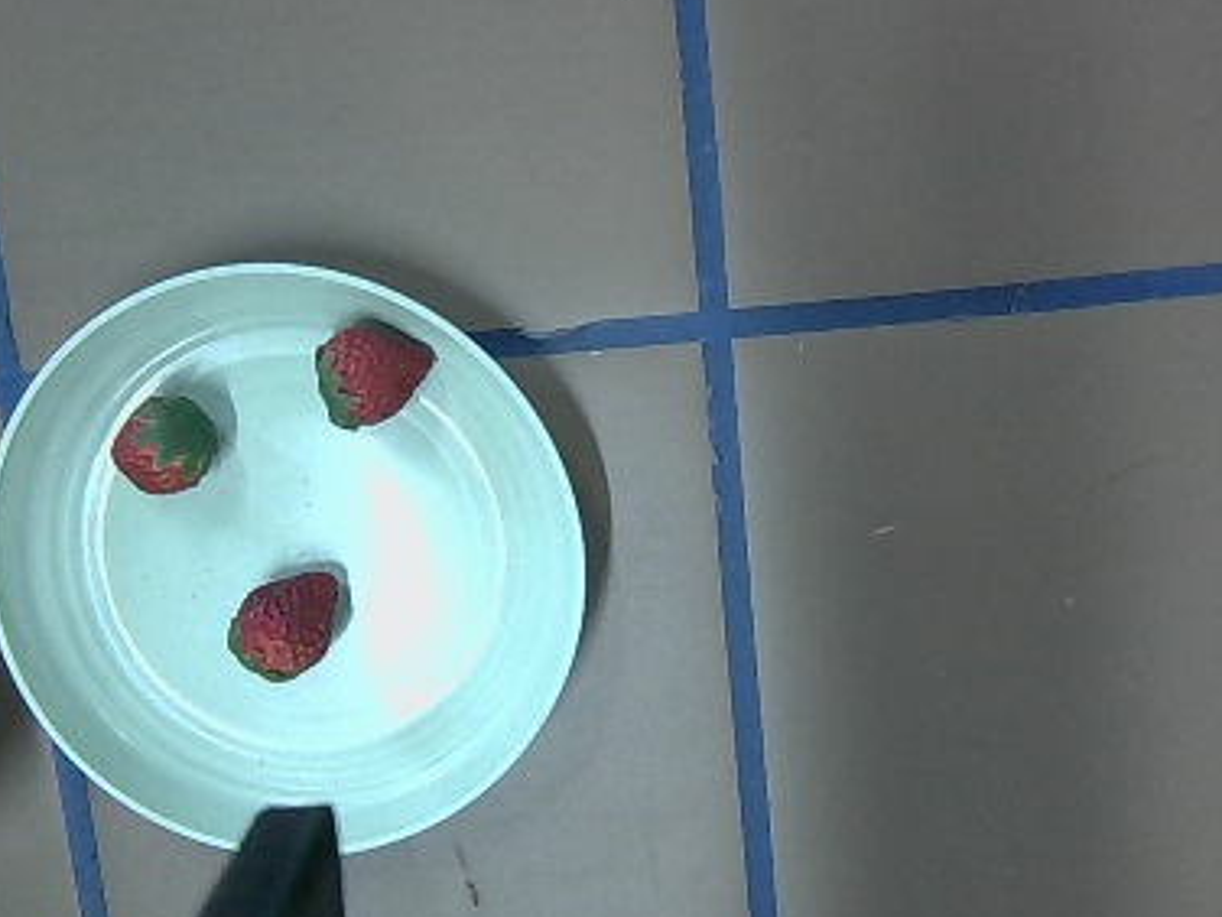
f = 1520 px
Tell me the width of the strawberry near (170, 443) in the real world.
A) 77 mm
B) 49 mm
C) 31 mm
C)
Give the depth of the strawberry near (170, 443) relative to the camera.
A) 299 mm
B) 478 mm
B)
